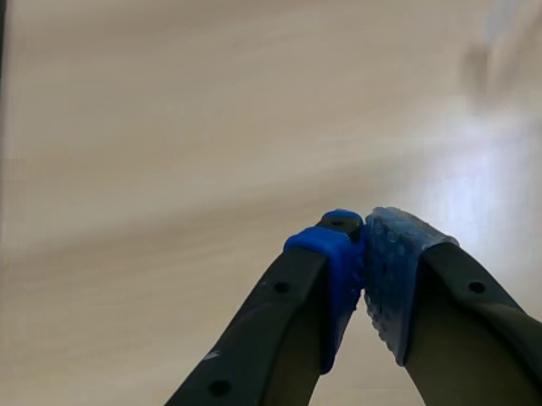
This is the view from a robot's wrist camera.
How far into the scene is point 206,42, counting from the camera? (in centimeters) Its depth is about 38.2 centimeters.
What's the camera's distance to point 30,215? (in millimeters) It's roughly 310 millimeters from the lens.
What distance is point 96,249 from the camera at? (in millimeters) Maybe 295 millimeters.
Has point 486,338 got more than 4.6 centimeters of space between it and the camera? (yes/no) Yes.
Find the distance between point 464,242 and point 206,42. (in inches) My estimate is 9.1 inches.
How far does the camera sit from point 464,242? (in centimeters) 27.8 centimeters.
